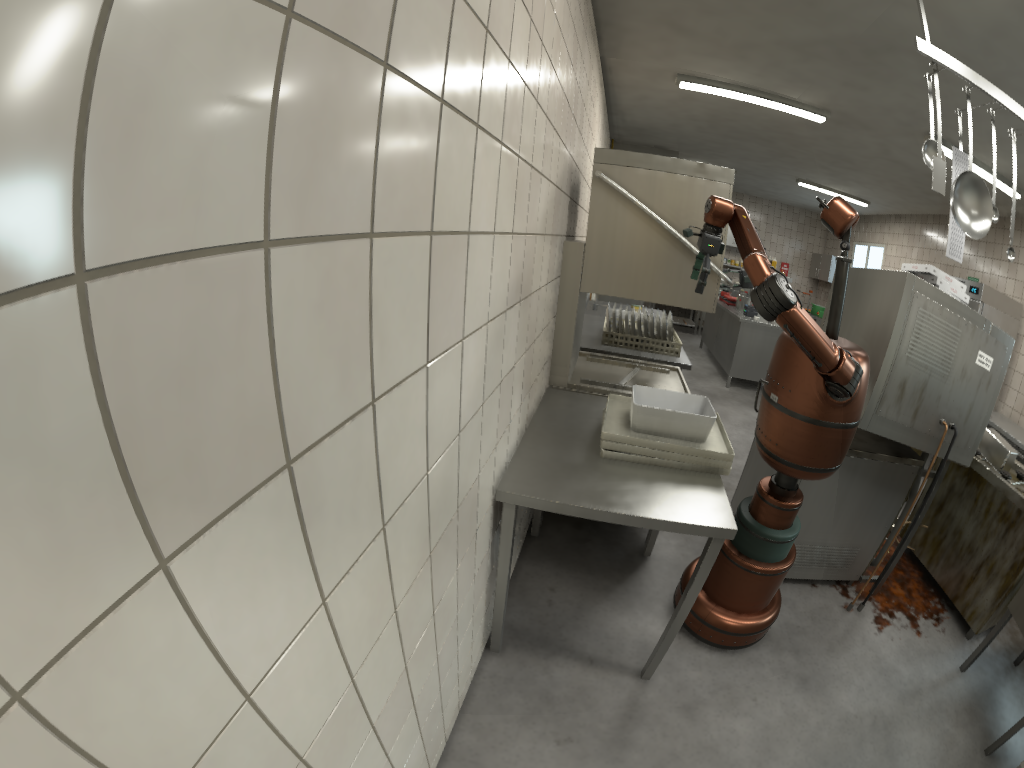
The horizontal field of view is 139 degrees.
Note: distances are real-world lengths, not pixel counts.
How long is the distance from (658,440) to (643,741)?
112.2 cm

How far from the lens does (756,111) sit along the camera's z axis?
103.80 inches

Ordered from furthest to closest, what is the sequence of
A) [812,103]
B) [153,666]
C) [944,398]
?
[812,103]
[944,398]
[153,666]

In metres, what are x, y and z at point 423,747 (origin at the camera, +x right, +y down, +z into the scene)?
(-0.232, 0.952, 0.800)

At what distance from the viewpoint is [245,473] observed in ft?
0.864

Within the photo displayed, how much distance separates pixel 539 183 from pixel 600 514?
930mm

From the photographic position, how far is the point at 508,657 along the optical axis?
1.440 metres

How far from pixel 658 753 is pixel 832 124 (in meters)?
4.225

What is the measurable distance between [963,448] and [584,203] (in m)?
2.562

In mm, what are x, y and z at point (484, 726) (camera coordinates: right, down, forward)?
(-96, 1201, 1137)

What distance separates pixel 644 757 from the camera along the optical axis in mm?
1008

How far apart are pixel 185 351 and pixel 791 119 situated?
13.542 ft

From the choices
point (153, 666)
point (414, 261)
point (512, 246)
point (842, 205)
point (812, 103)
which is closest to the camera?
point (153, 666)

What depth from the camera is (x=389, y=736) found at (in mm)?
575

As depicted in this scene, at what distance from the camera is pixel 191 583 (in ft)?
0.680

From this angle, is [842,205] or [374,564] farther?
[842,205]

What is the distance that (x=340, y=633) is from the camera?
412 mm

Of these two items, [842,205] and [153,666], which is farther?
[842,205]

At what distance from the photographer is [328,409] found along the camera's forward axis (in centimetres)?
36.3

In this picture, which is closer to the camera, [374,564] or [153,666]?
[153,666]

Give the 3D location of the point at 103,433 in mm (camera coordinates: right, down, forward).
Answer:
(-214, 26, 146)

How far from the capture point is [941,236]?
123.50 inches

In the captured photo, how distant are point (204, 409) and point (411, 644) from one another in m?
0.632
